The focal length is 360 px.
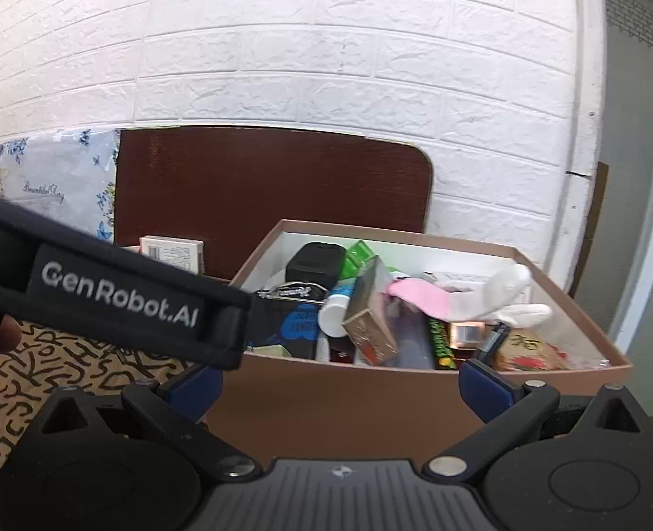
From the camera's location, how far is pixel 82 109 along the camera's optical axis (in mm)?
470

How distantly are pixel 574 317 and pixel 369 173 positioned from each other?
26.7cm

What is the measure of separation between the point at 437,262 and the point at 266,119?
0.280 metres

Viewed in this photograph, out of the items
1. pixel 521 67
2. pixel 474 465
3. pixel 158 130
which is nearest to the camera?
pixel 474 465

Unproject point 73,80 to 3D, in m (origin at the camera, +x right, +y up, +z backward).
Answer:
(-0.452, 0.329, -0.455)

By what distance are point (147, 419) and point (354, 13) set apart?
0.475 m

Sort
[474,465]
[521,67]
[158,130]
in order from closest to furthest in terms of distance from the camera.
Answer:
[474,465]
[521,67]
[158,130]

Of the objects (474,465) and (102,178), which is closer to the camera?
(474,465)

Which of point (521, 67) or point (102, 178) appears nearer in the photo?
point (521, 67)

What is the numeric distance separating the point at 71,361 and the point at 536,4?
2.371ft

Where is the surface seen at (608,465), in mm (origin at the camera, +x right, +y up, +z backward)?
(52, -37, -44)

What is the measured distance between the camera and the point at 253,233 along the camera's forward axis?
0.447m

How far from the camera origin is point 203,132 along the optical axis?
421mm

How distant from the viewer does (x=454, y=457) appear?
2.28 inches

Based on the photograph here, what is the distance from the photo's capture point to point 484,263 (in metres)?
0.378

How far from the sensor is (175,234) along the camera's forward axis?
18.51 inches

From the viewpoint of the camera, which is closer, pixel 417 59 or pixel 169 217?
pixel 417 59

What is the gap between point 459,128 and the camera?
0.403 m

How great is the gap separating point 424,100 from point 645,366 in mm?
558

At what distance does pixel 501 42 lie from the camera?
0.354 meters

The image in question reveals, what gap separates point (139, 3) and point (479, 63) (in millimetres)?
519

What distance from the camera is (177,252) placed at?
0.466 metres

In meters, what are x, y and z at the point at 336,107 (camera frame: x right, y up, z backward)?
(0.011, 0.197, -0.420)
